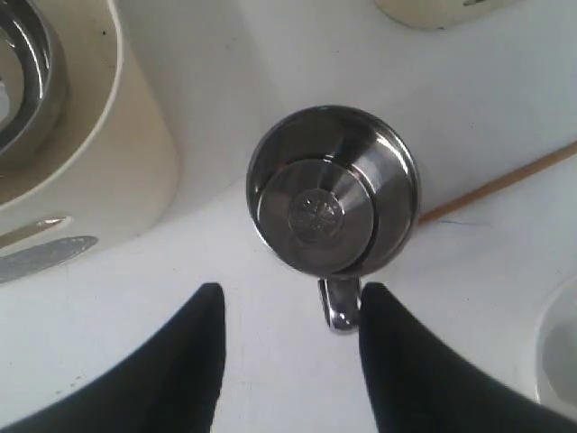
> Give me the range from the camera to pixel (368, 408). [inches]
10.1 inches
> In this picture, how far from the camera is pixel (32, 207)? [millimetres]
142 millimetres
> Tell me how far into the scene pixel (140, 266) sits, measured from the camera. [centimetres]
27.4 centimetres
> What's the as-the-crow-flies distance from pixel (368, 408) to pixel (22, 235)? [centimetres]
20.1 centimetres
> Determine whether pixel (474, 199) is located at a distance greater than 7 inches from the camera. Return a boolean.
True
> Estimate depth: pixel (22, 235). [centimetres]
17.6 centimetres
